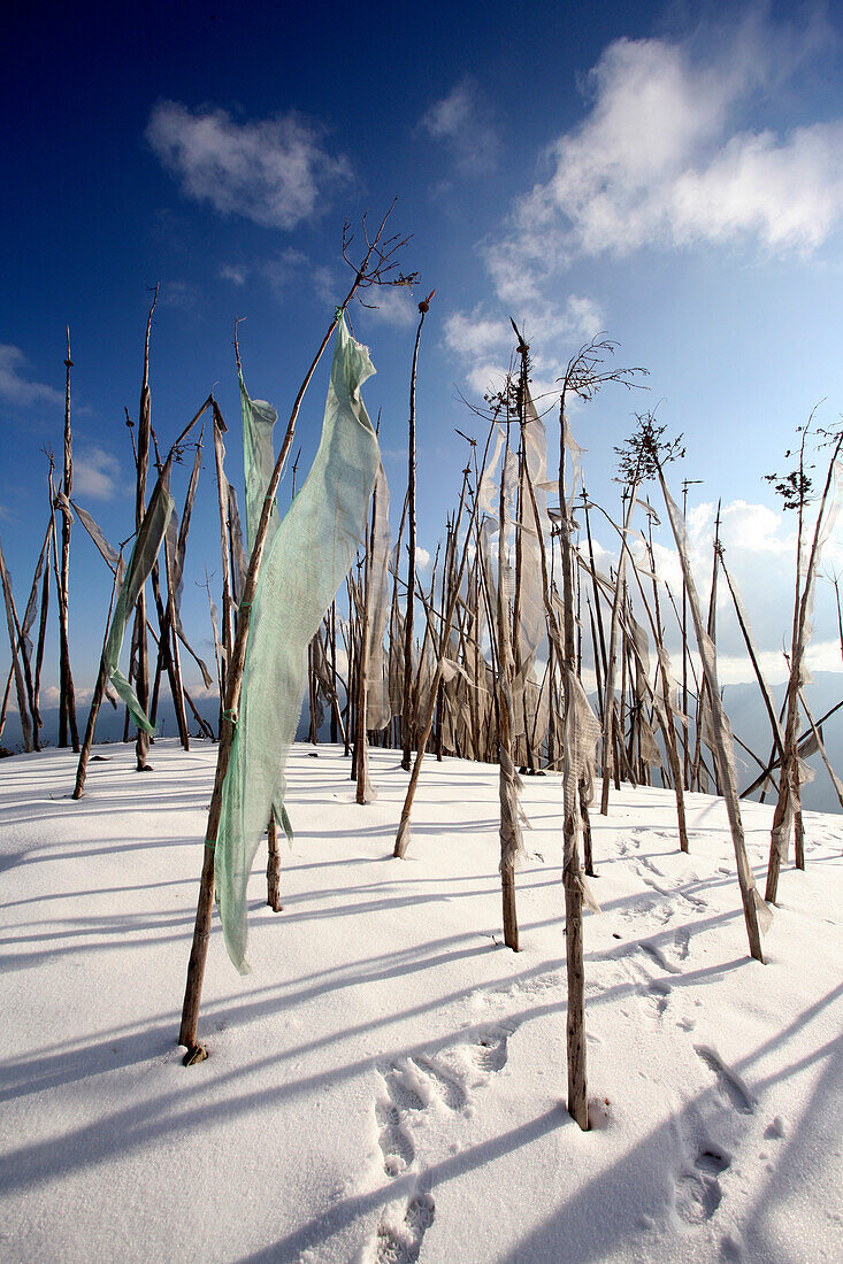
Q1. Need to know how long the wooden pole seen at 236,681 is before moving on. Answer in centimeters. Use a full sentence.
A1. The longest side of the wooden pole seen at 236,681 is approximately 311 centimetres.

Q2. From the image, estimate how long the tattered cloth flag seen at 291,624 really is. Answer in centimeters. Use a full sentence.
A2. The overall length of the tattered cloth flag seen at 291,624 works out to 221 centimetres.

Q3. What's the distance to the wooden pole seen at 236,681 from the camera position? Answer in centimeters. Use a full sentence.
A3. Along the camera's viewing axis, the wooden pole seen at 236,681 is 236 centimetres out.

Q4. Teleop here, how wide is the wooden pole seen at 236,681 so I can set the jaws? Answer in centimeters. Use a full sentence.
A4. For the wooden pole seen at 236,681, the width is 5 centimetres.

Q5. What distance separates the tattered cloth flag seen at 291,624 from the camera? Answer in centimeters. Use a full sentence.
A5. The tattered cloth flag seen at 291,624 sits 218 centimetres from the camera.

